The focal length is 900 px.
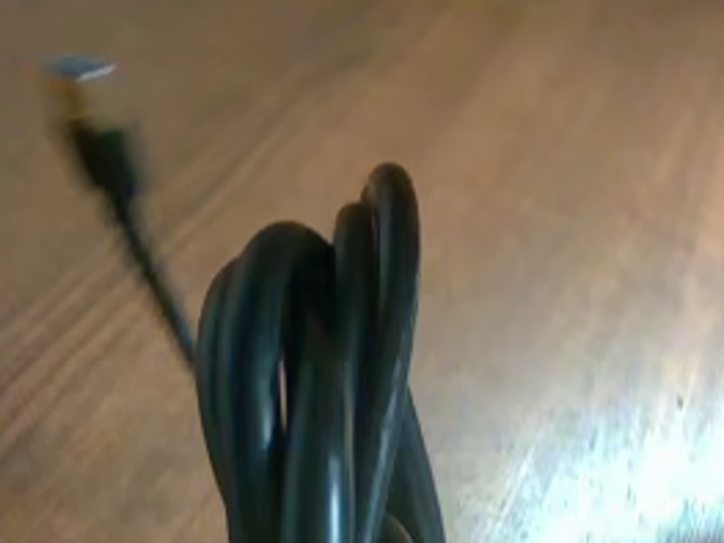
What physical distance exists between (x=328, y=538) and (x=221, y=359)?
0.077ft

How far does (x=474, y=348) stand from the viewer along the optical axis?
1.396ft

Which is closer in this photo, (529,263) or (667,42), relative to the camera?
(529,263)

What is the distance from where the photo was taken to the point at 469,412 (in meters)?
0.402

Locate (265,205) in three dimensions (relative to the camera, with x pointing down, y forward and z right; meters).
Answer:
(-0.031, 0.439, -0.047)

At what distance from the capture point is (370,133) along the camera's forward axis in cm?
49.4

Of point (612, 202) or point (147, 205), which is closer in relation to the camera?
point (147, 205)

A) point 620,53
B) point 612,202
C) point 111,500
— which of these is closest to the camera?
point 111,500

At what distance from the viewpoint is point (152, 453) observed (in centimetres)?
34.6

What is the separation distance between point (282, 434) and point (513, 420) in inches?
12.88

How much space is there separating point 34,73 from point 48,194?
0.078 meters

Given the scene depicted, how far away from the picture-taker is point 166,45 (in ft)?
1.603

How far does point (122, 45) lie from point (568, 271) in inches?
10.37

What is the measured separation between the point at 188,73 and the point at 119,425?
211 mm

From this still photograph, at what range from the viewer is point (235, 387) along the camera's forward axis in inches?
3.69

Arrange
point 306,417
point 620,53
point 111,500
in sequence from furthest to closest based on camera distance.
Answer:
point 620,53 > point 111,500 > point 306,417

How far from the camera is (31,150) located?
0.419m

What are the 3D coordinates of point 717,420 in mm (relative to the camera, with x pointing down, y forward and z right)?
(75, 443, 179)

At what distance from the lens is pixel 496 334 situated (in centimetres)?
43.5

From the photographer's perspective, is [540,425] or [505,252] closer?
[540,425]

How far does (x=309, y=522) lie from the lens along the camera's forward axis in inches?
3.27

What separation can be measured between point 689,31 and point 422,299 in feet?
1.207

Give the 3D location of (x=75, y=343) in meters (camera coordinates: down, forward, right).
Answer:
(0.030, 0.365, -0.117)
